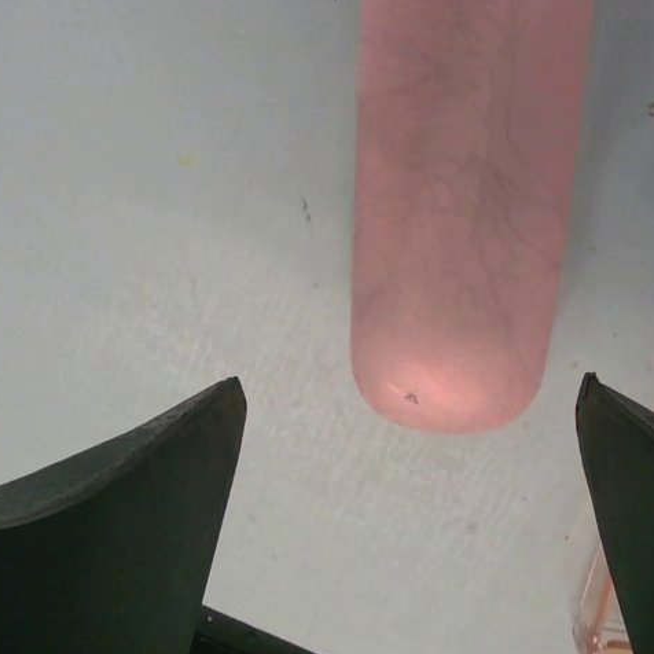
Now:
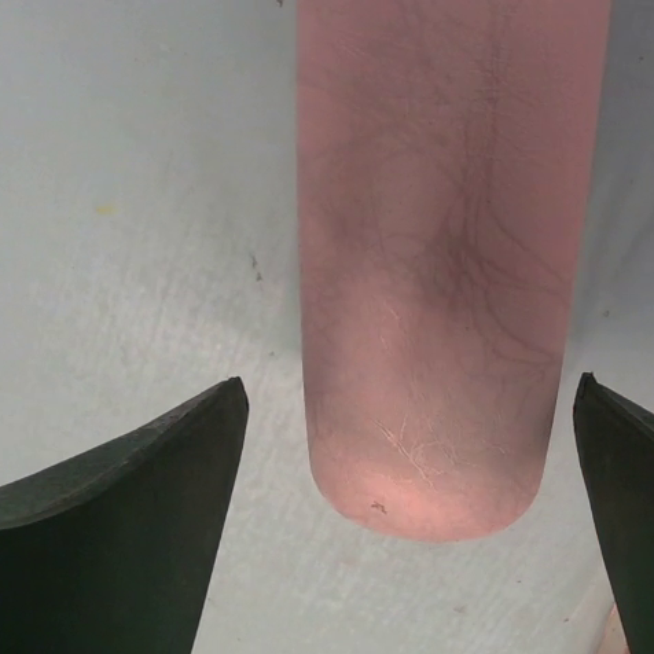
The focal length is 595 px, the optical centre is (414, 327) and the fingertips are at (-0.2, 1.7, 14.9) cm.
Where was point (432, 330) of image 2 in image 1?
[461, 236]
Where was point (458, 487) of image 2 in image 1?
[478, 373]
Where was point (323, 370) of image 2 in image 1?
[370, 275]
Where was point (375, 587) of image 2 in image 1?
[397, 505]
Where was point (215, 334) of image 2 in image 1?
[269, 268]
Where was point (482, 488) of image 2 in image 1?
[498, 374]
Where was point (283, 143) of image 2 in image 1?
[337, 107]
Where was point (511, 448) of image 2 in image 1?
[523, 336]
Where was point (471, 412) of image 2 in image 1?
[492, 305]
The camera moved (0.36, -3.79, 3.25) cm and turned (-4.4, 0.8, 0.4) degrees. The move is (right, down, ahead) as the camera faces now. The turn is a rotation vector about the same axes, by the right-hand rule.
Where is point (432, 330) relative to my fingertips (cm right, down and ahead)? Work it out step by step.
In image 1: (461, 236)
Lens distortion: small
With the camera's turn undone = (461, 236) rotated by (4.4, -0.8, -0.4) degrees = (452, 188)
Shift in y = 188 - 330 = -142 px
Pixels from centre = 188 - 327 = -139 px
Depth = (focal length * move down - pixels from centre * move ahead) / shift = (595 * (-3.79) - (-139) * 3.25) / (-142) = (-2255.05 - (-451.75)) / (-142) = -1803.3 / (-142) = 12.7 cm
Right of the camera = (x - centre x) * depth / focal length = (432 - 414) * 12.7 / 595 = 0.4 cm
Down from the camera = (y - centre y) * depth / focal length = (330 - 327) * 12.7 / 595 = 0.1 cm
Offset = (right, down, depth) - fingertips = (0.4, 0.1, 12.7) - (-0.2, 1.7, 14.9) = (0.6, -1.6, -2.2) cm
Between the fingers? no
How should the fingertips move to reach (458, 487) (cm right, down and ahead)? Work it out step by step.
In image 1: (478, 373)
Lens distortion: small
With the camera's turn undone = (478, 373) rotated by (4.4, -0.8, -0.4) degrees = (470, 327)
Shift in y = 327 - 487 = -160 px
Pixels from centre = 327 - 327 = 0 px
Depth = (focal length * move down - pixels from centre * move ahead) / shift = (595 * (-3.79) - 0 * 3.25) / (-160) = (-2255.05 - 0) / (-160) = -2255.05 / (-160) = 14.1 cm
Right of the camera = (x - centre x) * depth / focal length = (458 - 414) * 14.1 / 595 = 1.0 cm
Down from the camera = (y - centre y) * depth / focal length = (487 - 327) * 14.1 / 595 = 3.8 cm
Offset = (right, down, depth) - fingertips = (1.0, 3.8, 14.1) - (-0.2, 1.7, 14.9) = (1.2, 2.1, -0.8) cm
Between the fingers? yes
